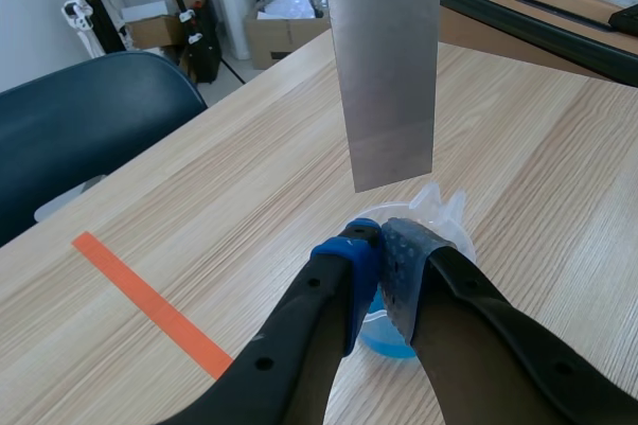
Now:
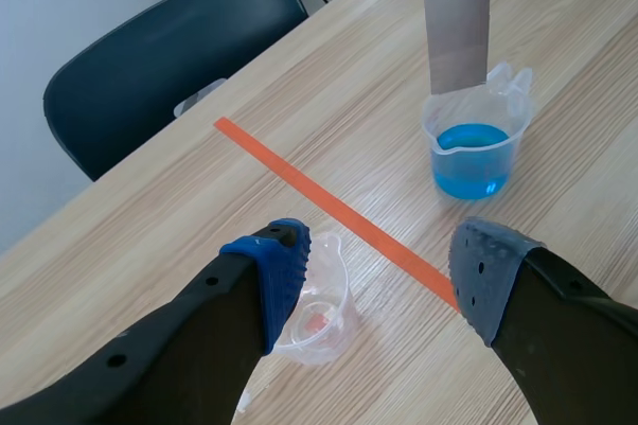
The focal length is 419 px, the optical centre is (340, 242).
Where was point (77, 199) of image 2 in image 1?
out of view
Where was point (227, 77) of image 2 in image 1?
[104, 176]
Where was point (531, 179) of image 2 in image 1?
hidden
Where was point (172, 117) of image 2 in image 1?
[30, 223]
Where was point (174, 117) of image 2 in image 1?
[33, 223]
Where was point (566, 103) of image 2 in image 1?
[502, 220]
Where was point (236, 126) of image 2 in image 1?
[102, 246]
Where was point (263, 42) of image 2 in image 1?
[153, 135]
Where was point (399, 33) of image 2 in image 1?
[309, 132]
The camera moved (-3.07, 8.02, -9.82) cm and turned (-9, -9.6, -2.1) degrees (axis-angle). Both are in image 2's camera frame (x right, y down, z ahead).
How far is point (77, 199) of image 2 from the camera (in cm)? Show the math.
Same point in image 1: out of view, so can't triangulate
Estimated depth ≈ 53.8 cm
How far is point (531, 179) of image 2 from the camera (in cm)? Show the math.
Same point in image 1: hidden, so can't triangulate
Estimated depth ≈ 41.1 cm
